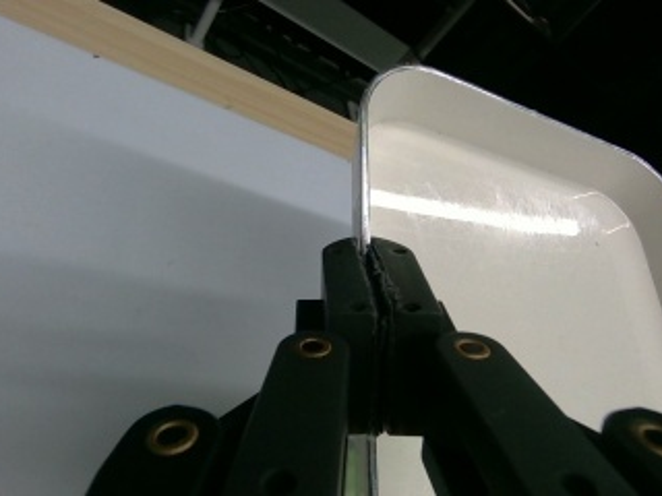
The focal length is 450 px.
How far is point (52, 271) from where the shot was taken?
0.187m

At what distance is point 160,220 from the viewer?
0.235m

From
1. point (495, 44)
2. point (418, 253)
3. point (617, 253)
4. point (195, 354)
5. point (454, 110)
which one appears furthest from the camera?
point (495, 44)

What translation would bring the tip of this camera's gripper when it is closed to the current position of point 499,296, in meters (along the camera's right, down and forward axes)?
(0.047, 0.008, 0.033)

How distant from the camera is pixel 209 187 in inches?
10.58

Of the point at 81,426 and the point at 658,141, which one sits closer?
the point at 81,426

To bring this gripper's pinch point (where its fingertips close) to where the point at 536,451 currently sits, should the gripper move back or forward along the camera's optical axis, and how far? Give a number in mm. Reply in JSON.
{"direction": "back", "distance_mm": 63}

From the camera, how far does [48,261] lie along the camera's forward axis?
188 mm

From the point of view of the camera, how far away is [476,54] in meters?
1.657

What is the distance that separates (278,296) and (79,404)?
0.114 meters

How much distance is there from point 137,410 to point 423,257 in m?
0.129

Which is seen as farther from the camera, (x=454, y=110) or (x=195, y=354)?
(x=195, y=354)

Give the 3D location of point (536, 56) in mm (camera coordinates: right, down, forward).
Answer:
(688, -641, 1503)

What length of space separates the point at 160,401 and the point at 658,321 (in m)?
0.200

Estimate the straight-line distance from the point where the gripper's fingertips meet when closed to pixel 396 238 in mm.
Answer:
25

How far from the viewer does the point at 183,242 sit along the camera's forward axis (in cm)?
23.5

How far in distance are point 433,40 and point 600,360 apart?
180.5 cm

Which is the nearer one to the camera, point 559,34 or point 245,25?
point 559,34

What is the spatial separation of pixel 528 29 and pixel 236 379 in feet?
5.491

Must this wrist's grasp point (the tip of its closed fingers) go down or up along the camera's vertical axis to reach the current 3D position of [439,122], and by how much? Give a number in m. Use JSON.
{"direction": "up", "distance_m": 0.052}

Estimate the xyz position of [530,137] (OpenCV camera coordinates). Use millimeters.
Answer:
(76, -42, 171)

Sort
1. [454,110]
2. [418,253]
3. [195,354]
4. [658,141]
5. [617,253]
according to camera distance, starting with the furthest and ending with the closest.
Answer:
[658,141] → [195,354] → [617,253] → [454,110] → [418,253]

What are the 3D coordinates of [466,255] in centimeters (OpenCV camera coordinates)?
(4.5, 0.2, 14.8)

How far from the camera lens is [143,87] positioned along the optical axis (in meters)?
0.281

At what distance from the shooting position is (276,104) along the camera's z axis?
0.403 metres

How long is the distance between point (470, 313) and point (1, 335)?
0.167 metres

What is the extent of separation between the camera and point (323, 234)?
1.015ft
